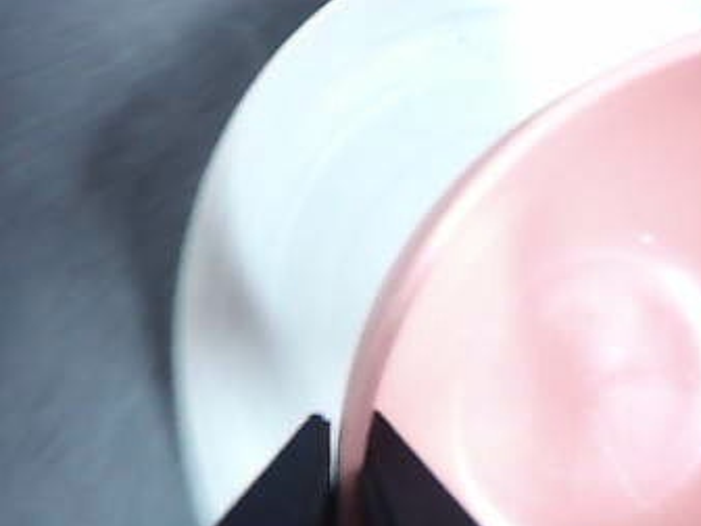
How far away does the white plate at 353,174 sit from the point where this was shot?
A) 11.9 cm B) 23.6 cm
B
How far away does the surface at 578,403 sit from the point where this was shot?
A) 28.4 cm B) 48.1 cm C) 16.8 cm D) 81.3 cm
C
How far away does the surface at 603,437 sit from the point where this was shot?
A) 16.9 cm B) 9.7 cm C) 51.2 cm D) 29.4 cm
A
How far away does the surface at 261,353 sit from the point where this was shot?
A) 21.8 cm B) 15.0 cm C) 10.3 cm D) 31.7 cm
A
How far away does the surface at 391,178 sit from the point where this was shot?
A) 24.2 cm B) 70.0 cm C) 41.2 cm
A
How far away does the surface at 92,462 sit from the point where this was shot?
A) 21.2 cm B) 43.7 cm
A
